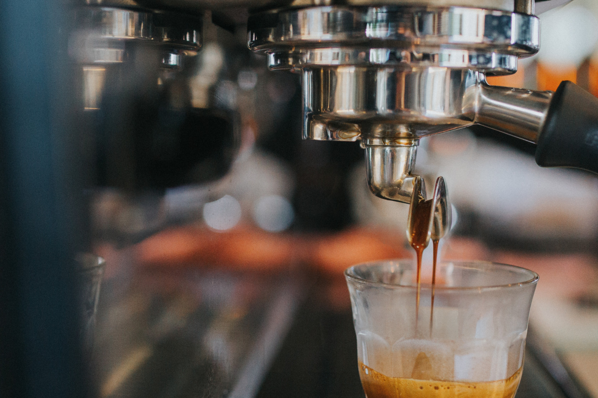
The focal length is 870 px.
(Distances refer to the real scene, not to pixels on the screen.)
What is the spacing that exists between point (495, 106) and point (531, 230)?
2.51 metres

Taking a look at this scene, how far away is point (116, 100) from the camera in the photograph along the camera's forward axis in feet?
1.47

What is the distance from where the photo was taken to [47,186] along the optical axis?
0.27 meters

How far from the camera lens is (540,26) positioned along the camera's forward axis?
1.50 ft

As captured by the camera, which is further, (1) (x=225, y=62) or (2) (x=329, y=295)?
(2) (x=329, y=295)

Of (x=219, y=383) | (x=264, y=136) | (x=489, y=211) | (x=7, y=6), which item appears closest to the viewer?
(x=7, y=6)

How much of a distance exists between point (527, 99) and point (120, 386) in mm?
275

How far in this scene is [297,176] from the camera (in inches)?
68.1

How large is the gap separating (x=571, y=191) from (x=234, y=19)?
2604mm

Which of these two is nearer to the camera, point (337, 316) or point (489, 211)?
point (337, 316)

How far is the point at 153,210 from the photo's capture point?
0.65 m

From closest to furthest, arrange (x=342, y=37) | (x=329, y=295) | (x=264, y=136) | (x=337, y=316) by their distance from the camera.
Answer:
(x=342, y=37), (x=337, y=316), (x=329, y=295), (x=264, y=136)

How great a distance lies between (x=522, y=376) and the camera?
0.68 metres

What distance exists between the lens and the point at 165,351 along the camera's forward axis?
2.10ft

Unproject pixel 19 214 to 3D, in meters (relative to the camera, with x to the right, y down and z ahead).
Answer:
(-0.09, 0.01, 0.27)

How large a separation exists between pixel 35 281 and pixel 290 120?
1351mm

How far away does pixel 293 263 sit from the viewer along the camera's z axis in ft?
4.64

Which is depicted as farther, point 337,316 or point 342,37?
point 337,316

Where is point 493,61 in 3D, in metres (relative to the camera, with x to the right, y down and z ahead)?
(0.09, -0.07, 0.42)

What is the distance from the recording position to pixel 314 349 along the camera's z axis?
0.76 meters

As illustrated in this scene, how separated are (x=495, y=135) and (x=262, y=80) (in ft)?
1.01

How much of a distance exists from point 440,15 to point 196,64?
24cm

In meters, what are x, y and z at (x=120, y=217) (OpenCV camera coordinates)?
(-0.11, 0.01, 0.51)
